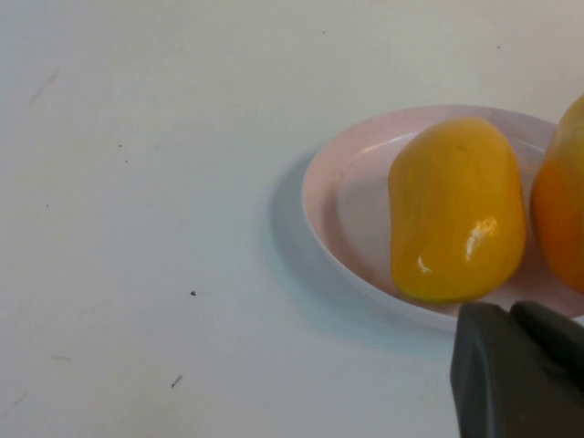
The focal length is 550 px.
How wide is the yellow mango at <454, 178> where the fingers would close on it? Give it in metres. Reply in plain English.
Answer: The real width of the yellow mango at <454, 178> is roughly 0.061m.
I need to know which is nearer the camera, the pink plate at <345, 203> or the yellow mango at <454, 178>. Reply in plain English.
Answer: Between the yellow mango at <454, 178> and the pink plate at <345, 203>, the nearer to the camera turns out to be the yellow mango.
